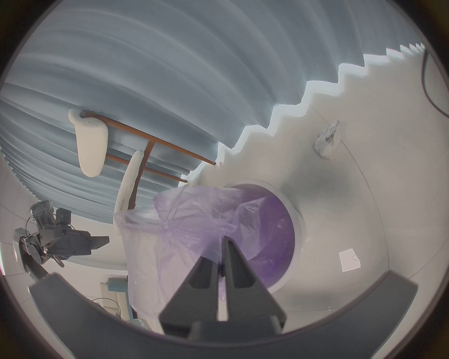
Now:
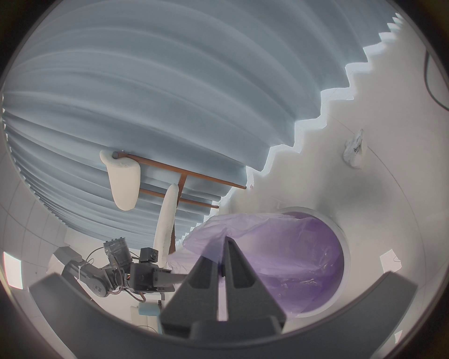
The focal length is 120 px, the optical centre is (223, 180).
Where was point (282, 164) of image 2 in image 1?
[254, 145]
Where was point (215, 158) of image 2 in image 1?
[188, 128]
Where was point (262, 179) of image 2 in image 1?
[232, 157]
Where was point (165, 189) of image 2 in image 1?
[130, 156]
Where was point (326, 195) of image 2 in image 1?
[291, 180]
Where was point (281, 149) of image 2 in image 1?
[255, 129]
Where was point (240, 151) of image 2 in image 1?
[212, 124]
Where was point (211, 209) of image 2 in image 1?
[179, 183]
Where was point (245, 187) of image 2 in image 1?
[214, 163]
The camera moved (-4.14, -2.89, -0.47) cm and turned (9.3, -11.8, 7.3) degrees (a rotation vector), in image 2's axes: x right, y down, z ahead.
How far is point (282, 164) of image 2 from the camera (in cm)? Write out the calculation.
Same point in image 1: (254, 145)
Lens distortion: small
Corrected for the turn = (254, 145) rotated by (-9.3, 11.8, -7.3) degrees = (277, 158)
Parallax in y = 158 - 164 = -6 px, too small to triangulate
Depth ≈ 55.4 cm
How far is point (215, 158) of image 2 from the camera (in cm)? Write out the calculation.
Same point in image 1: (188, 128)
Lens distortion: small
Corrected for the turn = (188, 128) rotated by (-9.3, 11.8, -7.3) degrees = (210, 154)
Parallax in x = 210 - 215 = -5 px, too small to triangulate
Depth ≈ 65.8 cm
